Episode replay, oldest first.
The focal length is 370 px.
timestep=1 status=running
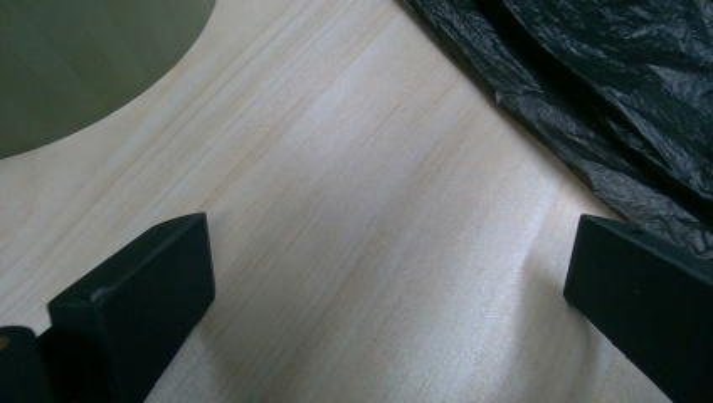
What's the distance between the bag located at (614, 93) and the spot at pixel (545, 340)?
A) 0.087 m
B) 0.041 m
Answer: A)
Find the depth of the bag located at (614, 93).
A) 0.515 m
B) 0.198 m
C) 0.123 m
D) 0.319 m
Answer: C)
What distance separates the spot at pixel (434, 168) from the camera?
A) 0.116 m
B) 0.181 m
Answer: A)
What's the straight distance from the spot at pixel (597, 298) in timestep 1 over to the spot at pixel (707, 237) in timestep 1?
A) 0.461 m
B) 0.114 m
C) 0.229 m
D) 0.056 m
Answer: D)
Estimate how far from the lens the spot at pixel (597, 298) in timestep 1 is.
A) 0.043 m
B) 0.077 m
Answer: B)
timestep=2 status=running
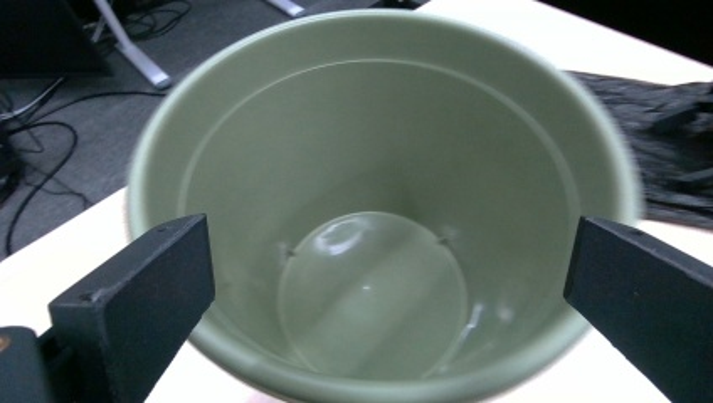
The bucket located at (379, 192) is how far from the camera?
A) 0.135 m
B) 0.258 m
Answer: B)
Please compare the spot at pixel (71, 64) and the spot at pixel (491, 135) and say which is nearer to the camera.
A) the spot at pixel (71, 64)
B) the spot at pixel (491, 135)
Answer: B)
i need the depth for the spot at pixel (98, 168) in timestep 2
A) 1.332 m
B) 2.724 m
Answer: A)
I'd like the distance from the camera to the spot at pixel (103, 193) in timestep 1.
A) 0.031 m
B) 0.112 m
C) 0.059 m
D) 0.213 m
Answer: B)
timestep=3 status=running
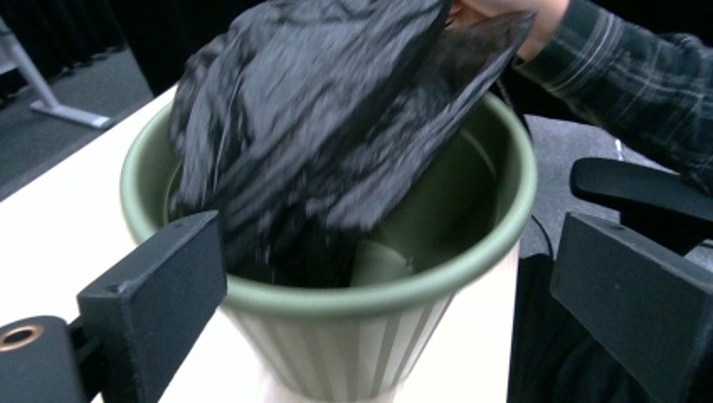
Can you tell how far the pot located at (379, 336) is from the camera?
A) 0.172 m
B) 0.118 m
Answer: A)
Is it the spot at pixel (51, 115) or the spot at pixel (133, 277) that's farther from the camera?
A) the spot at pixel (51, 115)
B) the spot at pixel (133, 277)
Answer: A)
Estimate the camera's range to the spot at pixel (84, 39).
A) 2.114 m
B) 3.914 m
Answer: A)
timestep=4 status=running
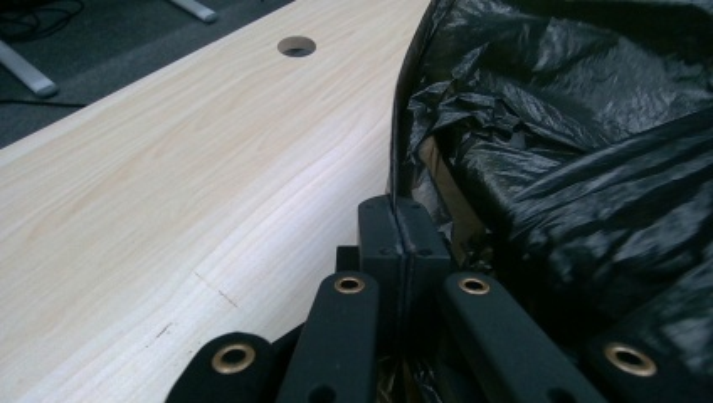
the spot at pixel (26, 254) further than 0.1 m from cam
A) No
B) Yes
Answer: B)
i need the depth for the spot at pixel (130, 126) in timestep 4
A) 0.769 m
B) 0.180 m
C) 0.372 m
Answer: C)
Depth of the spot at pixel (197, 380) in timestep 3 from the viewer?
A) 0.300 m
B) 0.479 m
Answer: A)
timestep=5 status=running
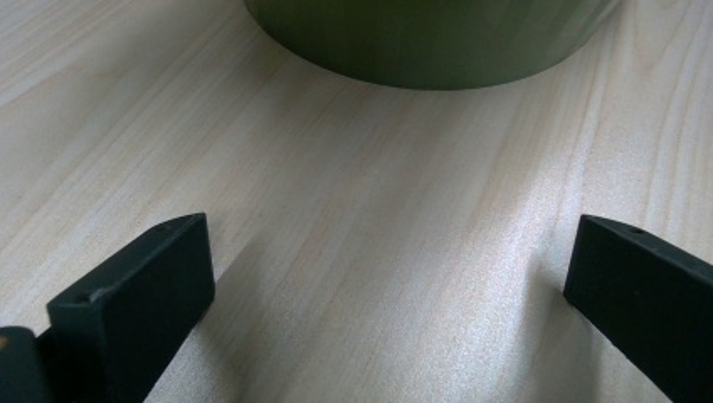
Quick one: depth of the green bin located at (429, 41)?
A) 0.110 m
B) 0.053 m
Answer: A)
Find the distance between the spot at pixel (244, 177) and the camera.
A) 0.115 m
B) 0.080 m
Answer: A)
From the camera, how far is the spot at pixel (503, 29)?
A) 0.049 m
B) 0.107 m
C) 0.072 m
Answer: B)
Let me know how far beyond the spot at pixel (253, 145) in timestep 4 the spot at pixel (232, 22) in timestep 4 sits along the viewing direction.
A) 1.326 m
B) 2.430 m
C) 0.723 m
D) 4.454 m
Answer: A)
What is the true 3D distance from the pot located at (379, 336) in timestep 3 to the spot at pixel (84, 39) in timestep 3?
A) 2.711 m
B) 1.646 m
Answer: A)
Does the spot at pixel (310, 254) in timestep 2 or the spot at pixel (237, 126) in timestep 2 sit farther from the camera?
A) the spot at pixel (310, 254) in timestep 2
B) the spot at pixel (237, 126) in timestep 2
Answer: A)
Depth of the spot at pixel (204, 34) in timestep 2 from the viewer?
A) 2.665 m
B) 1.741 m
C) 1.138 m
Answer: B)
